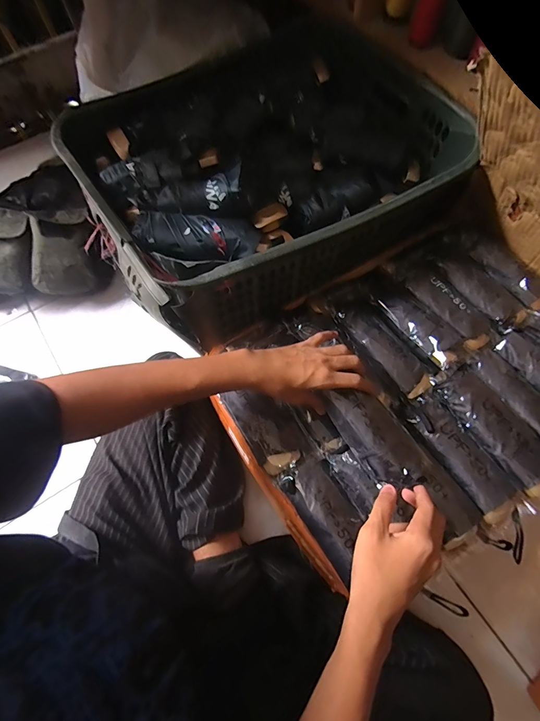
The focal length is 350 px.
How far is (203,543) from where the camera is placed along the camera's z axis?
49.8 cm

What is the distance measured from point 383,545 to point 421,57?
0.718 metres

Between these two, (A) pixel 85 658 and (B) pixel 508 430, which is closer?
(A) pixel 85 658

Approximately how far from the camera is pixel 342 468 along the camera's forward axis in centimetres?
44.0

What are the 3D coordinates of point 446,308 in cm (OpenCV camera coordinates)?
(27.1, -8.0, 52.9)

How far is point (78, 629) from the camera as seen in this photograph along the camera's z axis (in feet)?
0.836

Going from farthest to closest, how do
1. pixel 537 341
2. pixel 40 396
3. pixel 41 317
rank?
pixel 41 317, pixel 537 341, pixel 40 396

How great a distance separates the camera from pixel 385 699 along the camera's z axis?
0.414m

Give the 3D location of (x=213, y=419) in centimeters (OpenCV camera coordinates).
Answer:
(-9.1, 9.5, 55.5)

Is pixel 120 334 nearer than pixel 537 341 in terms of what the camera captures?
No

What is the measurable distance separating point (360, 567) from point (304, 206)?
43.7 cm

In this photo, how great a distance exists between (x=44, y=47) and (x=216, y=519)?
3.153ft

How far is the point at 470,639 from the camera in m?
0.522

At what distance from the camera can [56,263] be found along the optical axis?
0.677 metres

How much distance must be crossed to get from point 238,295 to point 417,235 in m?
0.350

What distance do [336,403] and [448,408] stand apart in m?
0.175

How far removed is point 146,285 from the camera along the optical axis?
1.371ft

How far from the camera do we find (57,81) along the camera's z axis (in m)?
0.787

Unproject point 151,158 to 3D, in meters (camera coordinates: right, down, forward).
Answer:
(-0.159, -0.270, 0.462)

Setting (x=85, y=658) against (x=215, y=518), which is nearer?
(x=85, y=658)

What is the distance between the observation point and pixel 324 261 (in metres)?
0.515

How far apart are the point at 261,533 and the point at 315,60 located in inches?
33.16

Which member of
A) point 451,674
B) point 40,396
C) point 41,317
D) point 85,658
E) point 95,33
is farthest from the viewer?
point 41,317
